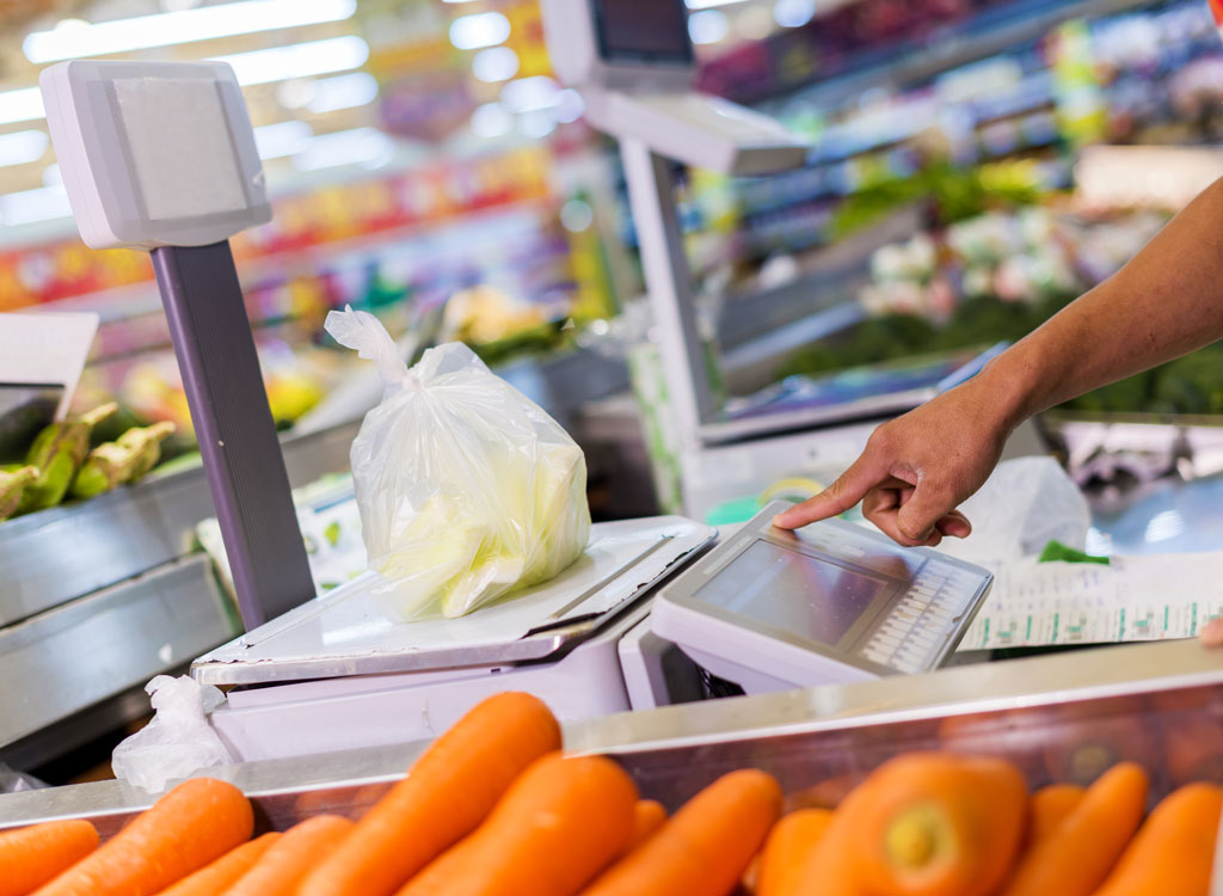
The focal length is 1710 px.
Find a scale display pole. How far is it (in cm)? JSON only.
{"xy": [186, 221], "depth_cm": 121.8}
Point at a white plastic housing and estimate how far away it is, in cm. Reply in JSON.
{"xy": [154, 151], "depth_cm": 120.3}
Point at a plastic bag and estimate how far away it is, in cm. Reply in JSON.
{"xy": [459, 480], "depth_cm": 112.7}
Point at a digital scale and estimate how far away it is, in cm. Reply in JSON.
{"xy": [524, 642], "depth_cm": 104.6}
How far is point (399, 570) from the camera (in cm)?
112.5
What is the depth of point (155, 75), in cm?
120.7
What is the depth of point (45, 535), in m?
1.359
